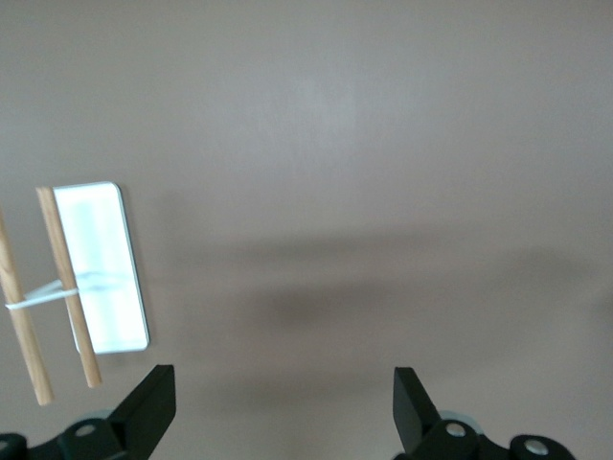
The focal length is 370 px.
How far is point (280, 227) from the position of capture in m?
0.502

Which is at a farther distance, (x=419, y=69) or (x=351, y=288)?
(x=351, y=288)

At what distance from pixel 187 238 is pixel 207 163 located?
106 mm

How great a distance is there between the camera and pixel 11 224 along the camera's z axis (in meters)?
0.511

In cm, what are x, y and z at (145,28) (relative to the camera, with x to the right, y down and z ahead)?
(-20.4, -25.6, 45.7)

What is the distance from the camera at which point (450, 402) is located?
0.546 meters

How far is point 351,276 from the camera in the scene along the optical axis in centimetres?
51.2

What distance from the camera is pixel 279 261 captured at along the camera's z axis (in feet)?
1.677

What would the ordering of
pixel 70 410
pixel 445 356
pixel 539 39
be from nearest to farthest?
1. pixel 539 39
2. pixel 445 356
3. pixel 70 410

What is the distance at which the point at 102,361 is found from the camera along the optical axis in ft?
1.804

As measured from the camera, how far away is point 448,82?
1.504 ft

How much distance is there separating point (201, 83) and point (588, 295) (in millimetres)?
591

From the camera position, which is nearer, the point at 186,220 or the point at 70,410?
the point at 186,220

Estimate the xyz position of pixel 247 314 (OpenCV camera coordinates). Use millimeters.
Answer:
(-88, 115, 528)

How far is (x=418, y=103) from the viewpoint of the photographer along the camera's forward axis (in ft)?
1.524

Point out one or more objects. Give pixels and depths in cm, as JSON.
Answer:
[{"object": "rack", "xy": [100, 267], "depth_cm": 51.3}]

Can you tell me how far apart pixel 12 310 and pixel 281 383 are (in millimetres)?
345

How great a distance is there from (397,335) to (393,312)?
0.117 ft
